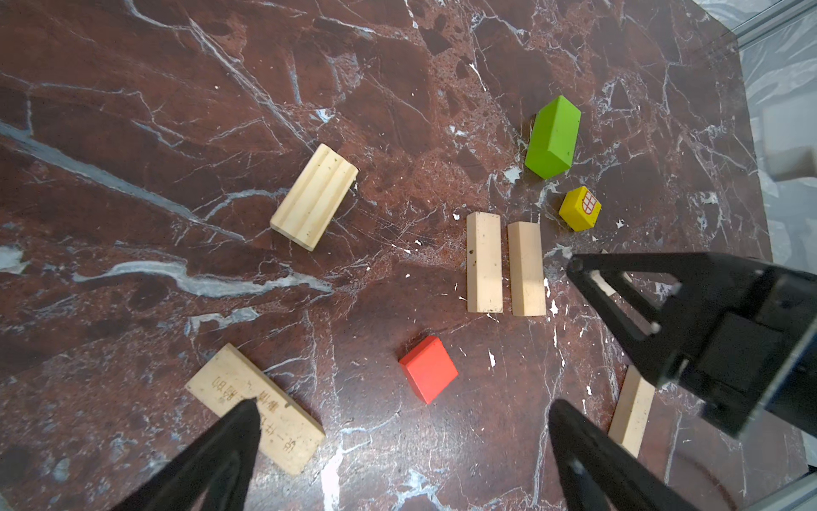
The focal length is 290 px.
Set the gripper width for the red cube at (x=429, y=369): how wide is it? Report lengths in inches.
1.3 in

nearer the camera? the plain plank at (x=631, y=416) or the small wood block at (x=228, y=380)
The small wood block is closest.

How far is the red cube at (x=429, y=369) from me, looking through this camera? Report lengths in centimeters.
Looks like 19.7 cm.

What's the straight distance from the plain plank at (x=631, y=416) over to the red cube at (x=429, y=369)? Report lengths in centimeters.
22.4 cm or so.

